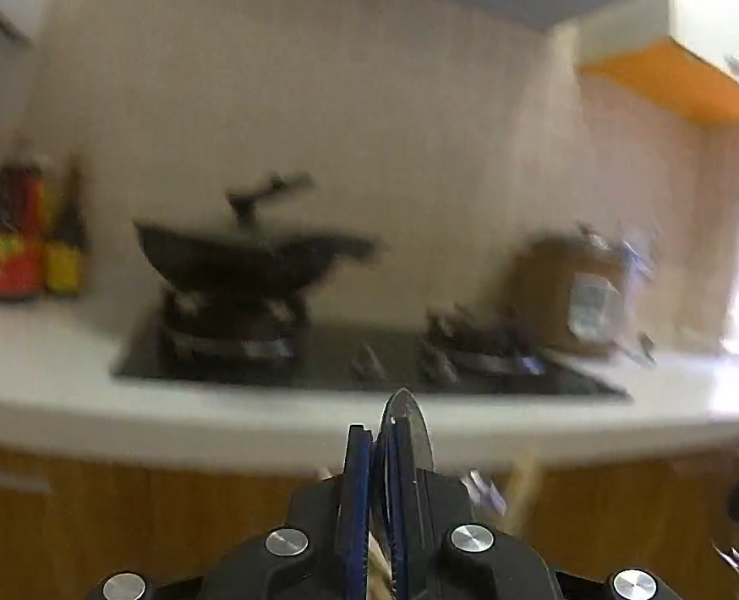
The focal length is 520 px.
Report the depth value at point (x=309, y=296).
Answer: approx. 108.6cm
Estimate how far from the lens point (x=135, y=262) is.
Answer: approx. 97.3cm
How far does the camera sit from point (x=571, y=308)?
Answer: approx. 98.6cm
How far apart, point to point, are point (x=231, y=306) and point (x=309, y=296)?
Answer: approx. 32.9cm
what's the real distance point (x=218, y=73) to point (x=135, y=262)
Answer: approx. 41.9cm
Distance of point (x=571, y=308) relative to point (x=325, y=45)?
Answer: approx. 74.7cm
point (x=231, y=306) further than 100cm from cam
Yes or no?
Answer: no
